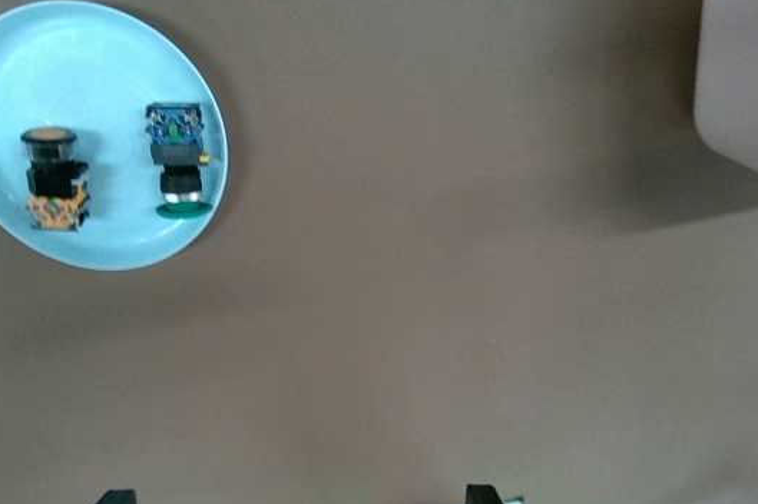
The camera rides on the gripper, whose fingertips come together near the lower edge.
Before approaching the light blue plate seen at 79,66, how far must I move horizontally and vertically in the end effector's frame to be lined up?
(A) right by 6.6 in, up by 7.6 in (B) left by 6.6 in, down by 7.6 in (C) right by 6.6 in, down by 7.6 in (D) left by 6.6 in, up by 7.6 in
D
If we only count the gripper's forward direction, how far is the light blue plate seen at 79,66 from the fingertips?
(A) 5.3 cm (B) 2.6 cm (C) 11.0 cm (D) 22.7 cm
D
